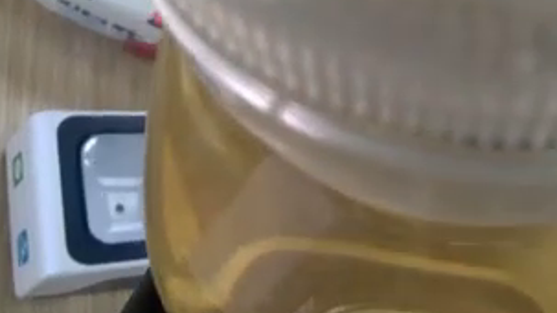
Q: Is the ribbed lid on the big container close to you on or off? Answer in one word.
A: On
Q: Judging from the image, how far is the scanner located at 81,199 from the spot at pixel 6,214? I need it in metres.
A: 0.064 m.
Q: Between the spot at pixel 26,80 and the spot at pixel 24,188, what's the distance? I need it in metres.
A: 0.089 m.
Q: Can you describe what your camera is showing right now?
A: A clear container with a ribbed lid and a yellowish tint fills most of the view, very close to the camera and blurry. To its left, a white device with a dark-framed panel sits on a light wood-look surface. Part of a white item with red and dark markings shows at the top left.
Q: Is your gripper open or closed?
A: I can't tell, because my gripper's fingers aren't clearly visible in this view.
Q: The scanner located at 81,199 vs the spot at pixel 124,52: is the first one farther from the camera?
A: No.
